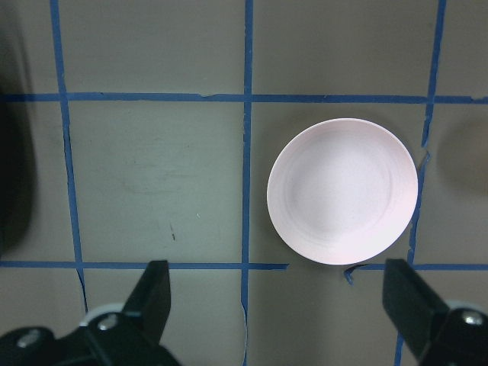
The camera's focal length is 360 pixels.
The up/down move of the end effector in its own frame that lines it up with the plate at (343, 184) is 0.03 metres down.
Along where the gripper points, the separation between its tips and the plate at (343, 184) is 0.33 metres.
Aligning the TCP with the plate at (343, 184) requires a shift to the right.
